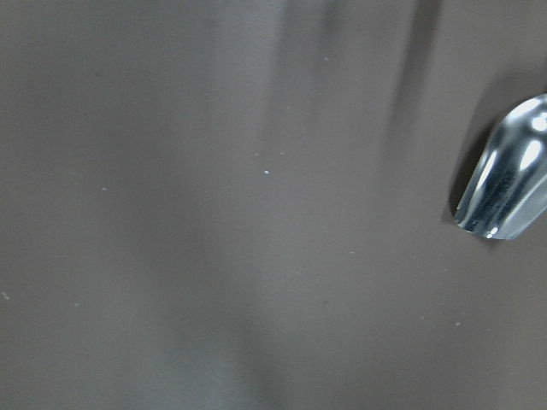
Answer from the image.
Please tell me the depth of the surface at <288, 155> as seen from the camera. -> 37.9 cm
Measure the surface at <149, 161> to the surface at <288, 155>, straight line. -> 13.1 cm
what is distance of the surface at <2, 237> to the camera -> 37.3 cm
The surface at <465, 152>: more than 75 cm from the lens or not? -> No
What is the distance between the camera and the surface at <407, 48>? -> 37.2 cm
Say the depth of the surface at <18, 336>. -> 38.6 cm
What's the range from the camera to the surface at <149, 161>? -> 37.2 cm
